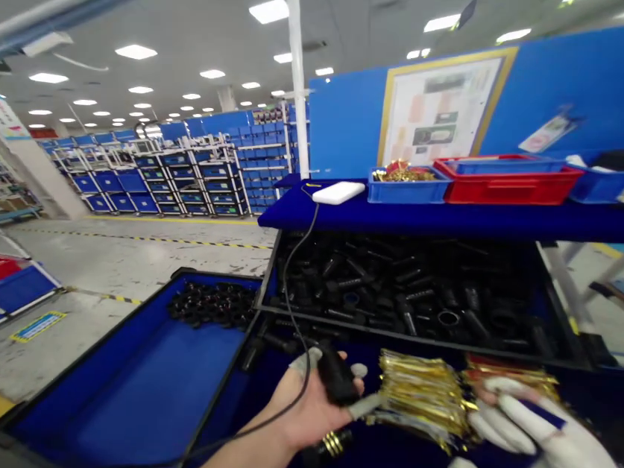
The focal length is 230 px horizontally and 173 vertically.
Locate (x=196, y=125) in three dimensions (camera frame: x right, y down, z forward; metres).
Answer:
(-2.535, -3.152, 4.650)

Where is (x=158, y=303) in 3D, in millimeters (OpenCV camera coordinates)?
(-539, 324, 745)

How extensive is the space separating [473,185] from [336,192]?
250mm

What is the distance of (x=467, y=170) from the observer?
48.6 centimetres

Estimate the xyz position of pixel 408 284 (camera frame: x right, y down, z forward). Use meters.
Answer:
(0.248, 0.179, 0.677)

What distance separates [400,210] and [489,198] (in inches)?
7.58

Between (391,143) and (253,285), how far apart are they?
0.735 metres

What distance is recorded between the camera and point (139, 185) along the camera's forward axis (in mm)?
3918

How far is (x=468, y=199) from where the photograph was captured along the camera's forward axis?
0.509 meters

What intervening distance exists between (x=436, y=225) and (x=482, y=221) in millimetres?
91

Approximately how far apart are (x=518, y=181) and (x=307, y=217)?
0.434 metres

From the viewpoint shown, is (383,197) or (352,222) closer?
(383,197)

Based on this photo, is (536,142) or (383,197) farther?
(536,142)

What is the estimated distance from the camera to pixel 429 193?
50.6 cm

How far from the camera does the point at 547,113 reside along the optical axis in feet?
2.007

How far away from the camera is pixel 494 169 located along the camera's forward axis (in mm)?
472

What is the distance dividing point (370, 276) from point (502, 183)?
0.356 meters

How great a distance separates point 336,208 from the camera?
0.703 metres

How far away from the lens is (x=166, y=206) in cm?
411.5

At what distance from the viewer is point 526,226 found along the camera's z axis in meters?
0.618
